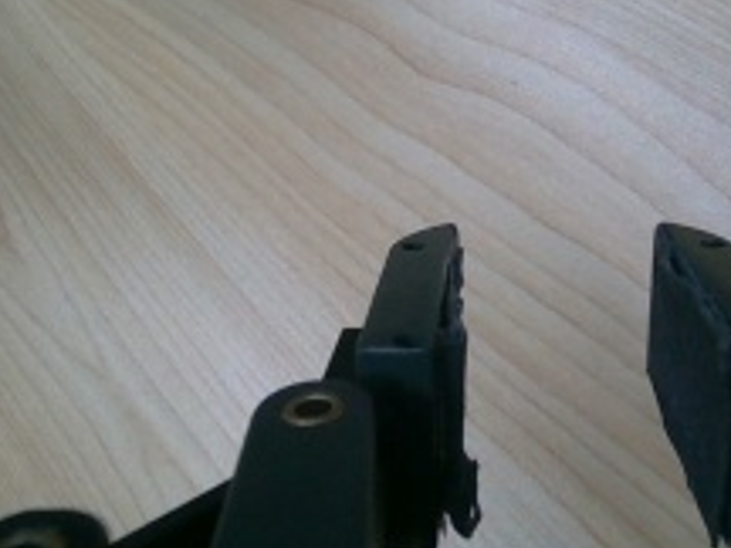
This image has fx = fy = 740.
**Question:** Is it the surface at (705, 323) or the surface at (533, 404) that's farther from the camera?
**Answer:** The surface at (533, 404)

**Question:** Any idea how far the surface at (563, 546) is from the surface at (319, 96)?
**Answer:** About 12.3cm

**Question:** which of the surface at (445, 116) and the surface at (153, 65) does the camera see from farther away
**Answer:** The surface at (153, 65)

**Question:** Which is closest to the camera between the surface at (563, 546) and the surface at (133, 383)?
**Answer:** The surface at (563, 546)

